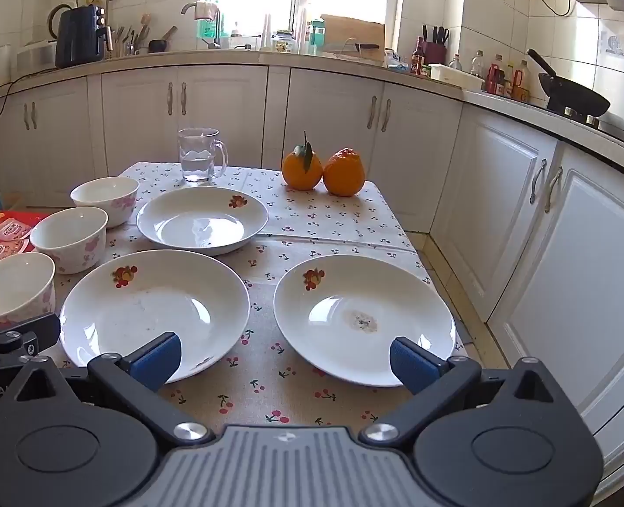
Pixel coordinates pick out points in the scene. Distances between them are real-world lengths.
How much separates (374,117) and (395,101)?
113mm

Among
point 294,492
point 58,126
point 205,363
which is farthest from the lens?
point 58,126

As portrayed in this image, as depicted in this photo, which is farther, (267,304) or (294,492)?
(267,304)

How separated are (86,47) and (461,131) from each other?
1733 millimetres

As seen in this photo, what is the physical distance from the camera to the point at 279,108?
122.3cm

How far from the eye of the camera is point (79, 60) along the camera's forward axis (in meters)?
0.995

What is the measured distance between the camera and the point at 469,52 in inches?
50.07

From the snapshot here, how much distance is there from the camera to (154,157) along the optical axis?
4.219 ft

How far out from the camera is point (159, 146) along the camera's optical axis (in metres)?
1.262

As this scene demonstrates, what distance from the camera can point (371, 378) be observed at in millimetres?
254

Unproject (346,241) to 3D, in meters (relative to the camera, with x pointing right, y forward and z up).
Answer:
(0.050, 0.475, 0.018)

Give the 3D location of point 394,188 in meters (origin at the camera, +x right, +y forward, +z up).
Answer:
(0.380, 1.439, 0.298)

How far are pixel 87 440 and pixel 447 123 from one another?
4.962 ft

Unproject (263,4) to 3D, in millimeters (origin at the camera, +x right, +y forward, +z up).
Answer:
(-234, 1401, 1385)

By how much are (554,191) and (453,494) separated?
3.251ft

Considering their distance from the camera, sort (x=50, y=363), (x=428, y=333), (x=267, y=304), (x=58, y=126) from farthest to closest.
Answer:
1. (x=58, y=126)
2. (x=267, y=304)
3. (x=428, y=333)
4. (x=50, y=363)

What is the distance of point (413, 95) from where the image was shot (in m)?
1.204

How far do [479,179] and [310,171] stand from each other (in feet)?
2.836

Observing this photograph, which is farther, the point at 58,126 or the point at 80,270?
the point at 58,126

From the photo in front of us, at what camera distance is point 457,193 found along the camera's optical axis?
1306 mm

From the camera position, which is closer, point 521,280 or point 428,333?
point 428,333

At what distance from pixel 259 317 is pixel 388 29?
6.050 ft

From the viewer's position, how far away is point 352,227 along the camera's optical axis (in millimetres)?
519
